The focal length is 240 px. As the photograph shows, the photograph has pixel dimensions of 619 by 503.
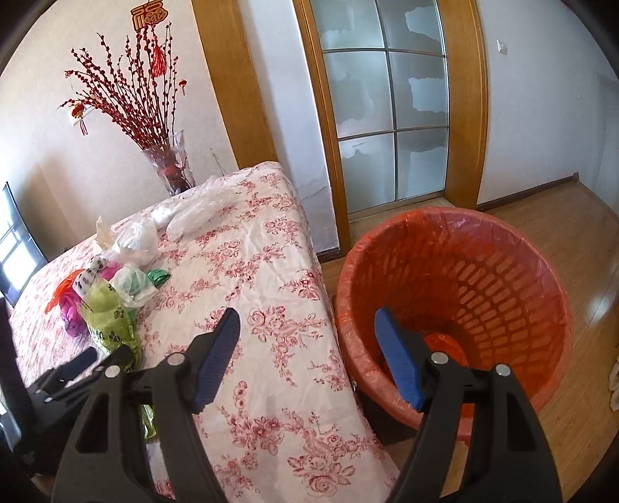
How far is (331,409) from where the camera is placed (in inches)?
5.42

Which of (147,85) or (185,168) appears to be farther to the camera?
(185,168)

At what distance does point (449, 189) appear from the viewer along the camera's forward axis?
149.1 cm

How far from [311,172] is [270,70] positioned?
0.476m

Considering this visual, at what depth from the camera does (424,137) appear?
1274mm

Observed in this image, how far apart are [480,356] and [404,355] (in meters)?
0.371

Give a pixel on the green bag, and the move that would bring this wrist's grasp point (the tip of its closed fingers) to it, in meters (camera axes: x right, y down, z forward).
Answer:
(108, 317), offset (-0.223, 0.036, 0.059)

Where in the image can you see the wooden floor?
(573,248)

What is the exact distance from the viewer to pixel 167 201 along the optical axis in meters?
0.497

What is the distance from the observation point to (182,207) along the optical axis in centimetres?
32.5

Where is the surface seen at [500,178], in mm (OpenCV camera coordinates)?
(1398, -536, 1237)

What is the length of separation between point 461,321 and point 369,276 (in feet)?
0.813

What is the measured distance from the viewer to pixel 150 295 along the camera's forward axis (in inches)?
9.13

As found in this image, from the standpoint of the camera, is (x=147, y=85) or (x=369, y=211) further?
(x=369, y=211)

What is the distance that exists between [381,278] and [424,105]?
140.0 cm

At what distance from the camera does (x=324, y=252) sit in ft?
4.247

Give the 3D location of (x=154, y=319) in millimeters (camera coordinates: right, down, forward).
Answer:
(-176, 76, 225)

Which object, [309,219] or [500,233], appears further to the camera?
[309,219]

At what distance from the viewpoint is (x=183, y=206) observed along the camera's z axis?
325 millimetres

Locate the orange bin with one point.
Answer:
(457, 302)

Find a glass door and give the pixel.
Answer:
[387,116]
